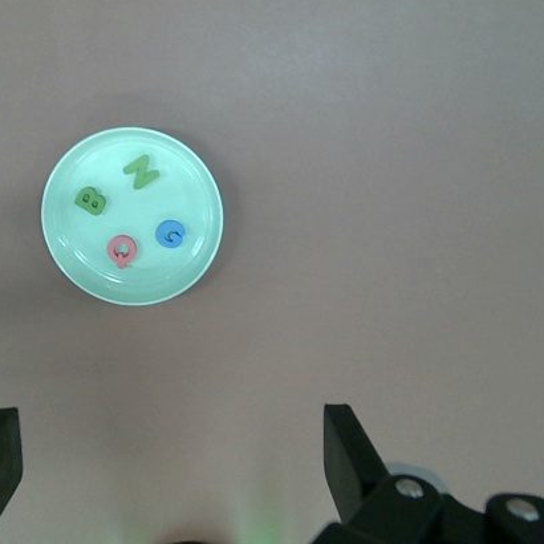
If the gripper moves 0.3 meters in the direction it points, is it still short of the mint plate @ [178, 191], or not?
yes

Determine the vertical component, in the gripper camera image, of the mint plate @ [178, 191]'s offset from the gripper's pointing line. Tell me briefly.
0.052 meters up in the tool frame.

